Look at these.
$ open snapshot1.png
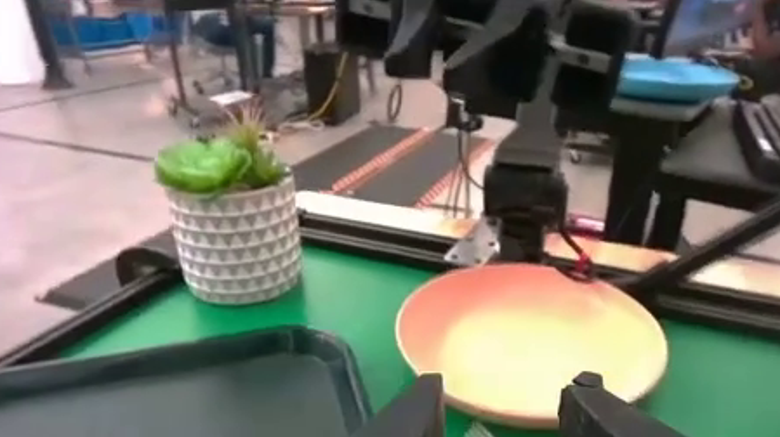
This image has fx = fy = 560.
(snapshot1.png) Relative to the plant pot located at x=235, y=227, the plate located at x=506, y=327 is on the right in the image.
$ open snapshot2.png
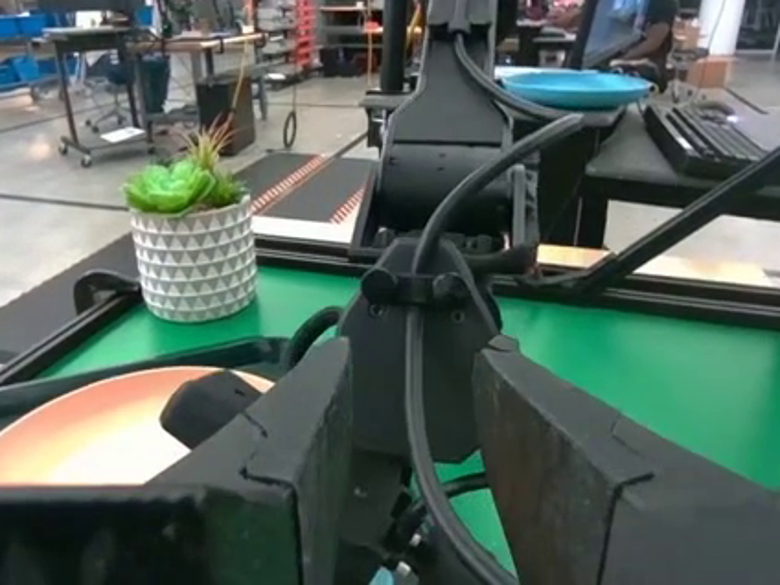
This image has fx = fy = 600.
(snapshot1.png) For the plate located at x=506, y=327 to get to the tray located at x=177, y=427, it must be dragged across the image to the left.
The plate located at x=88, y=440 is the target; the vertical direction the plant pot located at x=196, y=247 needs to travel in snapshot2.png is down.
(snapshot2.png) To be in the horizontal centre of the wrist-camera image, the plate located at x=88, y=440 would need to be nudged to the right.
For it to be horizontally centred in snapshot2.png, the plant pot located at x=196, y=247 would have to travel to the right.
